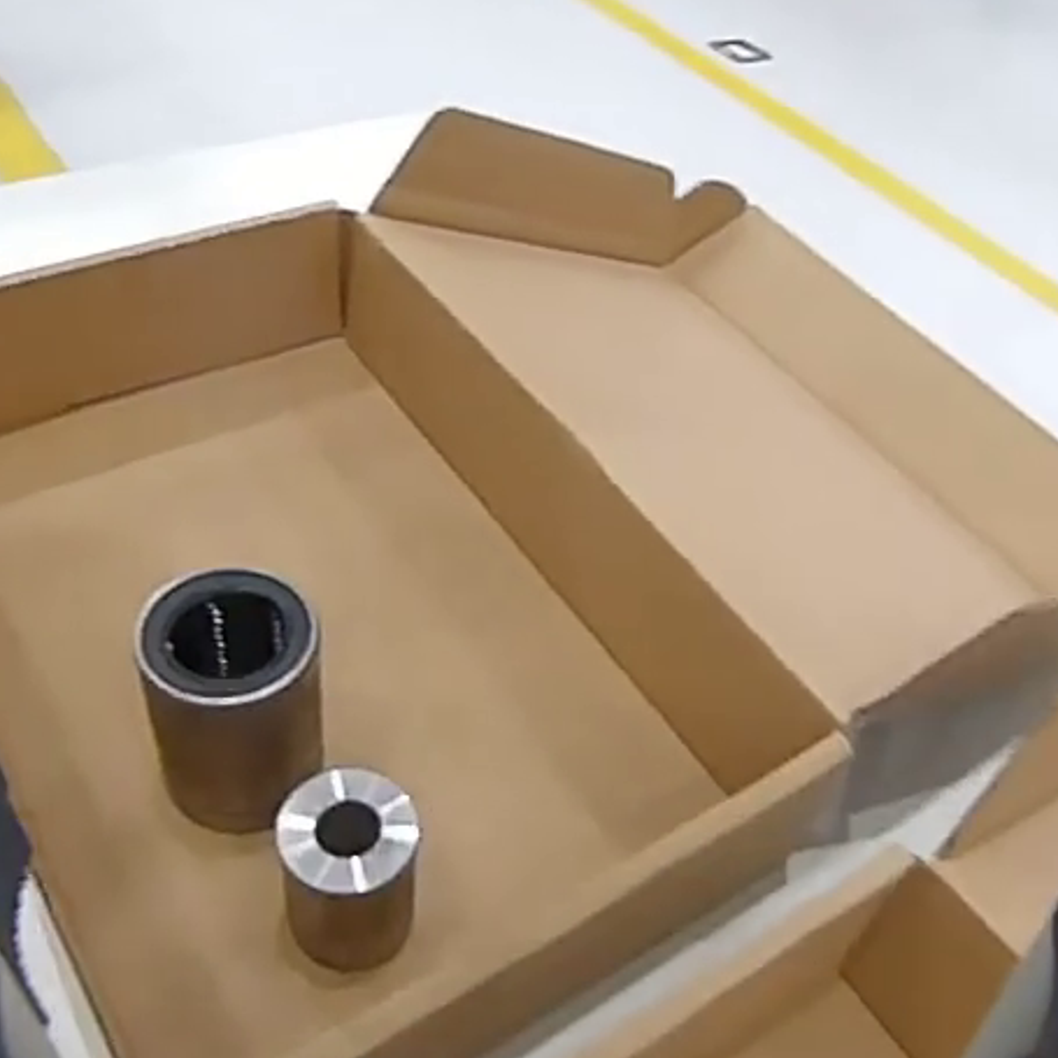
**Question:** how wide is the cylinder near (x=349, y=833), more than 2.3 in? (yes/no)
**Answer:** No.

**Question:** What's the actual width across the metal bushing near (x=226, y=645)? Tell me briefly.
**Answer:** Looks like 1.8 in.

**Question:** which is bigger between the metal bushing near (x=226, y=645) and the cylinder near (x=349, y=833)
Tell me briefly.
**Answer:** Looks like the metal bushing.

